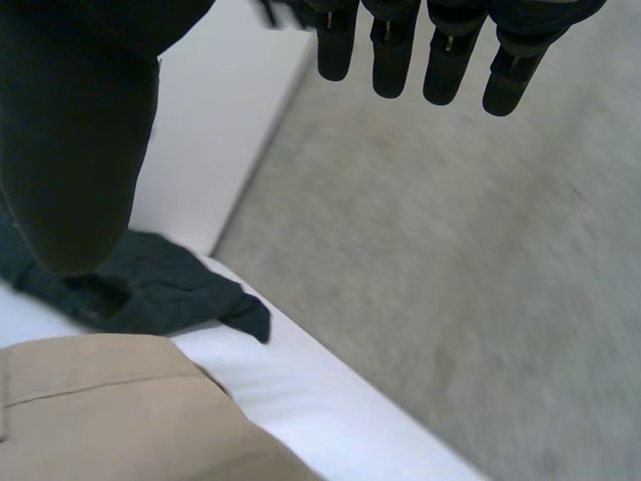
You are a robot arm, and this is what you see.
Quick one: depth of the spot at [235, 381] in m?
About 0.477 metres.
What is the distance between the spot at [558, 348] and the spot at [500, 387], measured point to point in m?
About 0.099 metres.
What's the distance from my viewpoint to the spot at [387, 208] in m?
About 0.744 metres.
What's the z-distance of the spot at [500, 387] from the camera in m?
About 0.576 metres.
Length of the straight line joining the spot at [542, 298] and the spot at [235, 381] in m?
About 0.444 metres.
